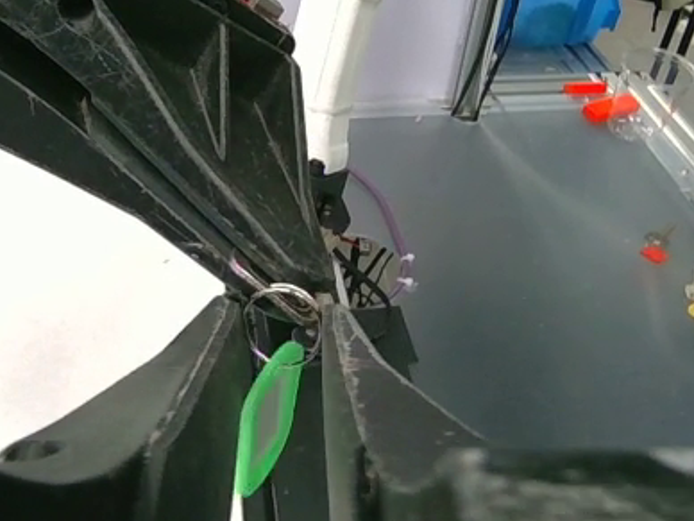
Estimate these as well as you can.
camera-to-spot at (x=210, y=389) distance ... 4 inches
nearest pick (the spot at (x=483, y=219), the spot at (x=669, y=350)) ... the spot at (x=669, y=350)
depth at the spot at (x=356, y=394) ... 4 inches
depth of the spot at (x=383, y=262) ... 28 inches
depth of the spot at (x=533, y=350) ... 25 inches
